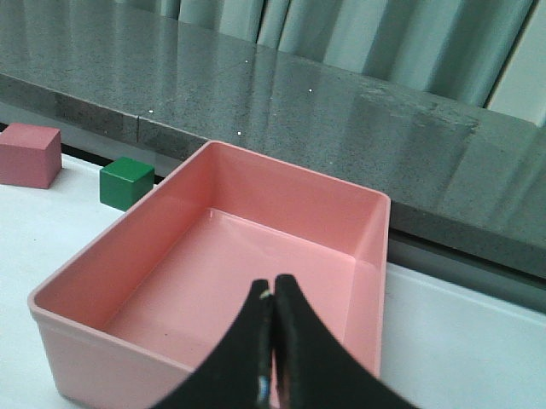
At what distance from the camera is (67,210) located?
521 millimetres

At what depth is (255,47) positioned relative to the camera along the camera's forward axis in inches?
41.80

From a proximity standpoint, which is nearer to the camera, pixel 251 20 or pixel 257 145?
pixel 257 145

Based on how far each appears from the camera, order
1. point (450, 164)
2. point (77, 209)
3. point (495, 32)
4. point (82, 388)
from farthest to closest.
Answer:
point (495, 32) > point (450, 164) > point (77, 209) > point (82, 388)

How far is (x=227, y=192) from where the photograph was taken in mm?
558

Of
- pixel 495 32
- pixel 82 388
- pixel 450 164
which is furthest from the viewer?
pixel 495 32

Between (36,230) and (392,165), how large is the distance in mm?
471

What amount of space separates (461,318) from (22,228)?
0.52 metres

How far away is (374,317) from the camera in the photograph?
34.7 cm

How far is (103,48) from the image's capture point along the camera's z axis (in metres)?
0.78

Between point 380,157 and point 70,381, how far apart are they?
1.599 ft

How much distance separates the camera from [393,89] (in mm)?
1027

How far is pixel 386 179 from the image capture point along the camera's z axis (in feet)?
1.86

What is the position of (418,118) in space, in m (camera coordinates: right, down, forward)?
(0.299, -0.153, 0.852)

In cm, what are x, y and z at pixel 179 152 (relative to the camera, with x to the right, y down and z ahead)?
(-12.3, -5.8, 56.8)

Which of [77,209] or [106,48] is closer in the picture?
[77,209]

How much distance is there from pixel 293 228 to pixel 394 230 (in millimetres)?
129

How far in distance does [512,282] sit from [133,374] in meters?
0.47

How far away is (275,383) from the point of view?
9.4cm

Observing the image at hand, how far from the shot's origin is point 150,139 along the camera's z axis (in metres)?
0.57

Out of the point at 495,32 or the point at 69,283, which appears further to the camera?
the point at 495,32

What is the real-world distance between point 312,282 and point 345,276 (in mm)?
50

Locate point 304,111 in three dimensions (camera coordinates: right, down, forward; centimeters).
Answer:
(5.9, -14.6, 73.5)
